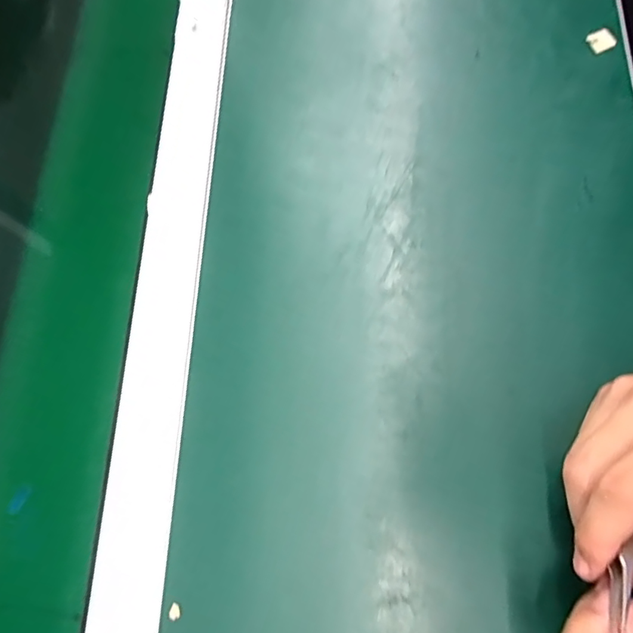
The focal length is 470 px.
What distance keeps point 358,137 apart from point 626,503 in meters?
0.278

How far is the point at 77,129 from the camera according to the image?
0.470 m

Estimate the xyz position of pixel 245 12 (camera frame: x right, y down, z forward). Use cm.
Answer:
(-5.4, -24.4, 40.9)

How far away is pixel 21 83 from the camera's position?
3.535 ft

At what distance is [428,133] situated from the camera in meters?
0.338

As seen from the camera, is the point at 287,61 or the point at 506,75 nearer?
the point at 506,75

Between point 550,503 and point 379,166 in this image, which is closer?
point 550,503

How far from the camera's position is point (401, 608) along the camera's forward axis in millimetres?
235

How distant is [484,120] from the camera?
0.336 m

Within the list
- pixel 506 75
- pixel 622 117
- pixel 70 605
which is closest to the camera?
pixel 70 605

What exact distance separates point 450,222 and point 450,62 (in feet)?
0.444

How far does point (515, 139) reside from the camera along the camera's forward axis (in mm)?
328

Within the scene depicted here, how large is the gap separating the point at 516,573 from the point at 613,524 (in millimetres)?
81

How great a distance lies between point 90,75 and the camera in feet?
1.530

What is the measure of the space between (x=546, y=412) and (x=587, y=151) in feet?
0.603

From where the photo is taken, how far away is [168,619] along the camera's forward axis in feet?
0.833

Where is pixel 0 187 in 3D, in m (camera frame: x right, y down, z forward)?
(-0.441, -0.177, 0.717)

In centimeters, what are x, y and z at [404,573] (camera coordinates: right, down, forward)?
(4.8, 14.0, 24.0)

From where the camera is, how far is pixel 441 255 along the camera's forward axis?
0.305 meters

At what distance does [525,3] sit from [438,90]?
0.328 feet

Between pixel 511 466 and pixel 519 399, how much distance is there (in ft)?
0.131

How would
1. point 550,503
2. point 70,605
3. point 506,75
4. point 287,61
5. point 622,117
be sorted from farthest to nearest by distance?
point 287,61 → point 506,75 → point 622,117 → point 70,605 → point 550,503

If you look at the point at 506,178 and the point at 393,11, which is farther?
the point at 393,11
